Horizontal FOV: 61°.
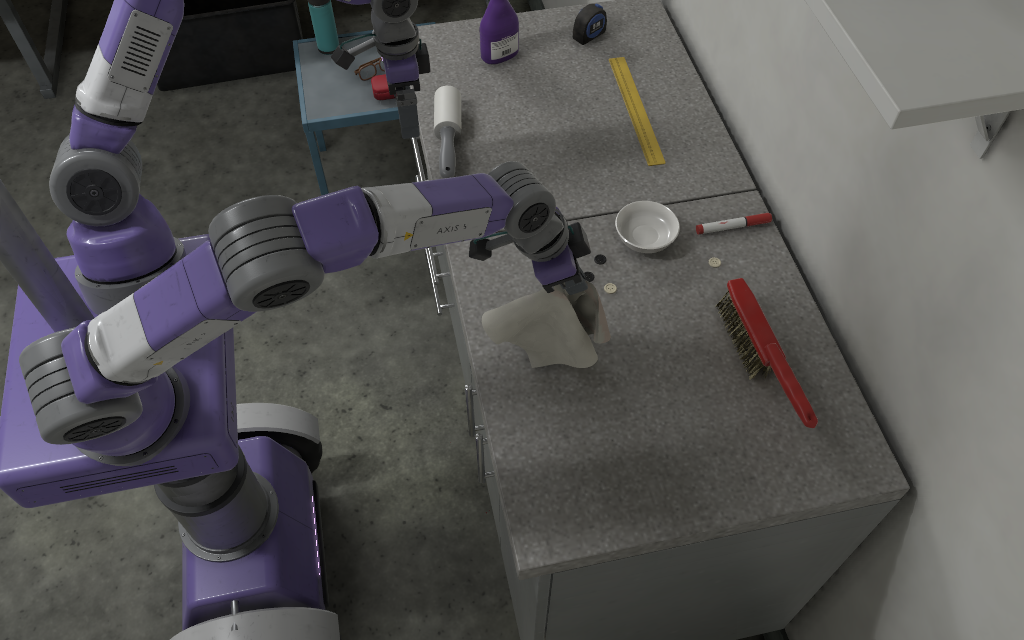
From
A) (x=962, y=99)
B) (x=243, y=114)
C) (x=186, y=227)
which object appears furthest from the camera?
(x=243, y=114)

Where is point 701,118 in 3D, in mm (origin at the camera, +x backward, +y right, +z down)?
(-1702, 370, -393)

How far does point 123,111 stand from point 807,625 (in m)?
1.542

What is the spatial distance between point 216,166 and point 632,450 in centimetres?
203.8

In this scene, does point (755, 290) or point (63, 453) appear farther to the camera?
point (755, 290)

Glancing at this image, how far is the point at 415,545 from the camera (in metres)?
2.108

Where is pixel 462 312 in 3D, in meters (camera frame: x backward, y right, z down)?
(-1.436, -0.081, -0.012)

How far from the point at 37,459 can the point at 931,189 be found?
120.9cm

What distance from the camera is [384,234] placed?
890 mm

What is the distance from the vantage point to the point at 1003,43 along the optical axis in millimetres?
800

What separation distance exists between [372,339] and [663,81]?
1115 millimetres

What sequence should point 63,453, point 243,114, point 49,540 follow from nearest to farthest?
point 63,453
point 49,540
point 243,114

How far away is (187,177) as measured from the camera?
2807 mm

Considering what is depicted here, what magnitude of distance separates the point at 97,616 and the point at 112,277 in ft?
3.749

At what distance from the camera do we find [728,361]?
138.2cm

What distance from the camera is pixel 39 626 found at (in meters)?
1.997

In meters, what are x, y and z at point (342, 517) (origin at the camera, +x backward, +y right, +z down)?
(-2.148, -0.417, 0.486)

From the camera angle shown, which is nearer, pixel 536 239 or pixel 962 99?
pixel 962 99

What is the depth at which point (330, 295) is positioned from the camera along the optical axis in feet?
8.324

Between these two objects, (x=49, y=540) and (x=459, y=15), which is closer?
(x=49, y=540)

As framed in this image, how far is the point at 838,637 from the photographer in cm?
162.1

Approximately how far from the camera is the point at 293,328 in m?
2.470

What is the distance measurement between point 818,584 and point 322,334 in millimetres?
1461
